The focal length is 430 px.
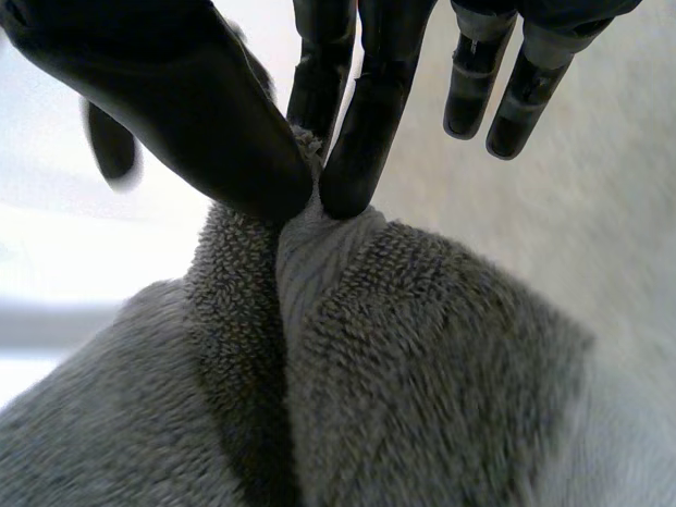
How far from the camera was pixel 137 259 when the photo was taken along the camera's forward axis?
75.2 centimetres

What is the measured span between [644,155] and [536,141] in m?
0.141

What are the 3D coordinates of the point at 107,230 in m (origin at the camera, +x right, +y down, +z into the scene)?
(-0.389, -0.040, 0.717)

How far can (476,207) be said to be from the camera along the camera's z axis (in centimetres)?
69.6

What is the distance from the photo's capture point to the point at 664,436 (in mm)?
505

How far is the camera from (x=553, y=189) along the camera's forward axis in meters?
0.616

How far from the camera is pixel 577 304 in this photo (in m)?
0.582

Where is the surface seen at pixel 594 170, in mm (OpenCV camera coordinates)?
(351, -114, 581)

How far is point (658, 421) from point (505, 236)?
29.8 cm

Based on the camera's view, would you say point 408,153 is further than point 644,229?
Yes

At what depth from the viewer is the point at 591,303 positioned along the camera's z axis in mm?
569

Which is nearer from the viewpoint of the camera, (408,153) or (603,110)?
(603,110)

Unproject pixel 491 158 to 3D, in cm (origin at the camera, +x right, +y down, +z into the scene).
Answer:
(24.6, -15.3, 68.6)

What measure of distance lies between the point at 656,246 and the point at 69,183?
0.834m

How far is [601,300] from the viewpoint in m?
0.563

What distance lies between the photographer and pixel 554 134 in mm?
621

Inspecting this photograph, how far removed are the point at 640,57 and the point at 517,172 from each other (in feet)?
0.674

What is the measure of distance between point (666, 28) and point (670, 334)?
382 mm

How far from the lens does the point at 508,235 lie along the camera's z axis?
2.150 feet

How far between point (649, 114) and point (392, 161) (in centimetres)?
40.5
